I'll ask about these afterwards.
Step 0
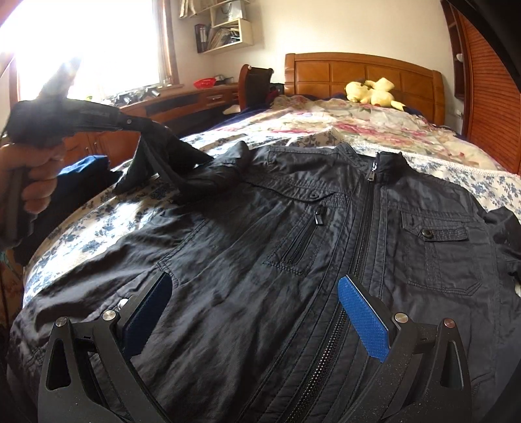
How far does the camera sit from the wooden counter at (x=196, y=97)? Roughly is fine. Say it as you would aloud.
one thousand two hundred eighty-three millimetres

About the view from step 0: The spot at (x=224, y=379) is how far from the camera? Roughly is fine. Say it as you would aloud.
eighty-eight millimetres

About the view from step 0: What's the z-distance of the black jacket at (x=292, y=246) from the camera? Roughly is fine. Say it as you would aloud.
two hundred four millimetres

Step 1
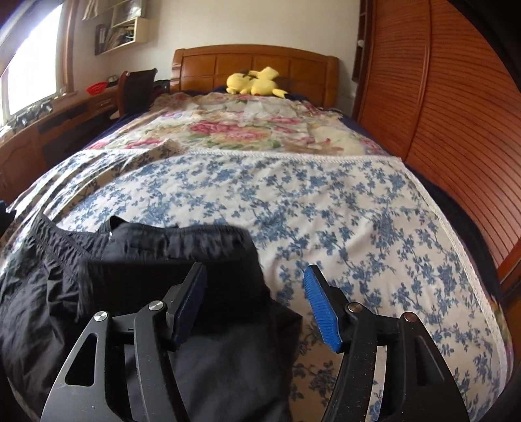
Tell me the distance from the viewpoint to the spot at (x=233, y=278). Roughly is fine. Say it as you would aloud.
one hundred eighty-one millimetres

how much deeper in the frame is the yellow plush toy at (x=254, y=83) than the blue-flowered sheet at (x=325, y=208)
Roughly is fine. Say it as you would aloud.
eight hundred seventy-six millimetres

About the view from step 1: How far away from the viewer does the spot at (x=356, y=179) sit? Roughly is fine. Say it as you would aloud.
four hundred eighty millimetres

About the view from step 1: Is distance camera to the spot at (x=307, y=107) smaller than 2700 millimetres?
yes

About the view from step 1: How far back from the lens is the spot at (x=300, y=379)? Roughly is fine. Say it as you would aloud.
one hundred sixty millimetres

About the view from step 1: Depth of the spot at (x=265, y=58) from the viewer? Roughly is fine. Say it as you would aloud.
one thousand two hundred seventy-three millimetres

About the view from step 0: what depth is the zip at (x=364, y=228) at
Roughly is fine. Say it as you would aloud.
two hundred twelve millimetres

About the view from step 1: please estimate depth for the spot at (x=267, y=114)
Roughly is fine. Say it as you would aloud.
one thousand eighty-six millimetres

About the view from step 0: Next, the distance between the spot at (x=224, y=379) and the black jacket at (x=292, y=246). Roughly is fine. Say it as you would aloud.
one hundred forty-four millimetres

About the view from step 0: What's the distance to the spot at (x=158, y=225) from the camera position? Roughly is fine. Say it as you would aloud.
two hundred thirty-eight millimetres

